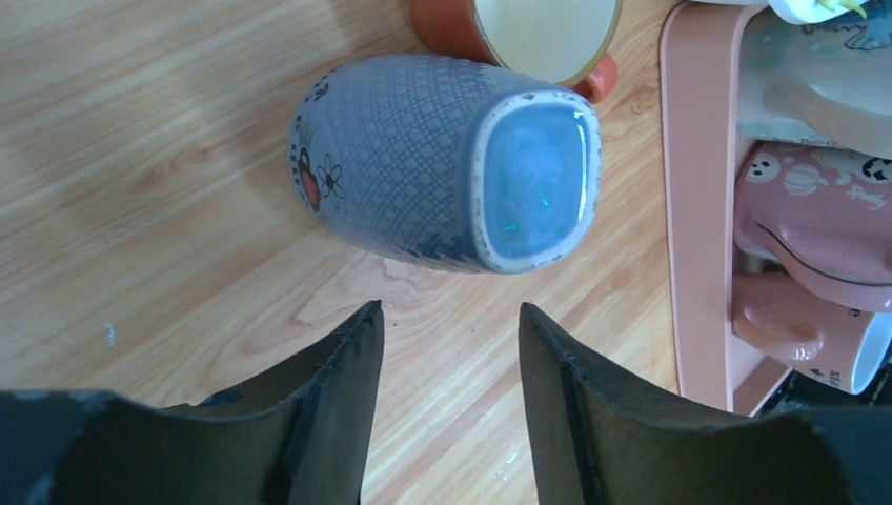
Operator: Which has fewer pixel columns between it and the image's right edge: the orange cup at (540, 37) or the pink patterned mug at (812, 209)?
Robot: the pink patterned mug
Operator: Suppose a light puff of air blows the small pink mug at (828, 339) slightly toward the camera's right. Do the small pink mug at (828, 339) and the orange cup at (540, 37) end up closer together or further apart?
Robot: further apart
Operator: To set a sponge in the same half of the image as the small pink mug at (828, 339), should the robot put it in the right or left half?
Robot: right
